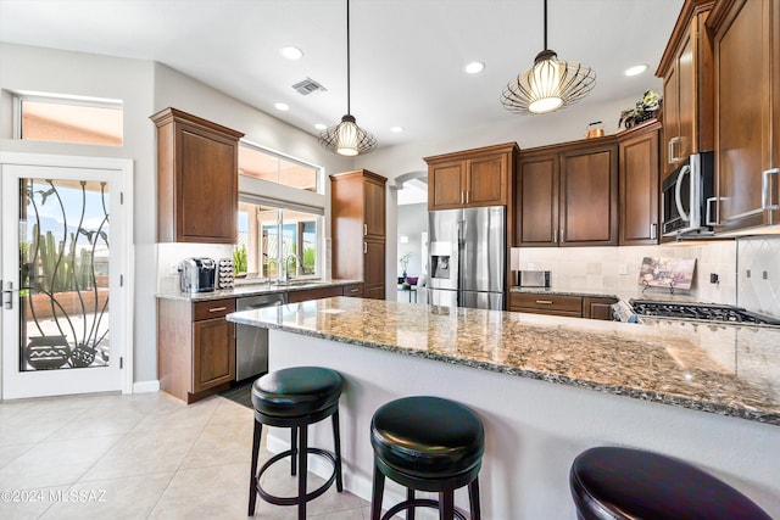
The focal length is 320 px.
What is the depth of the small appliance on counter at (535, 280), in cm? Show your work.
Endpoints: (520, 278), (550, 279)
Actual size ~ 38.4 cm
Size in the image = sqrt((550 - 520)**2 + (279 - 278)**2) = 30 px
Depth = focal length * actual size / size in the image = 320 * 38.4 / 30 = 409.6 cm
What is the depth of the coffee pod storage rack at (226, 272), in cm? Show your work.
Endpoints: (225, 257), (225, 289)
Actual size ~ 34.0 cm
Size in the image = 289 - 257 = 32 px
Depth = focal length * actual size / size in the image = 320 * 34.0 / 32 = 340.0 cm
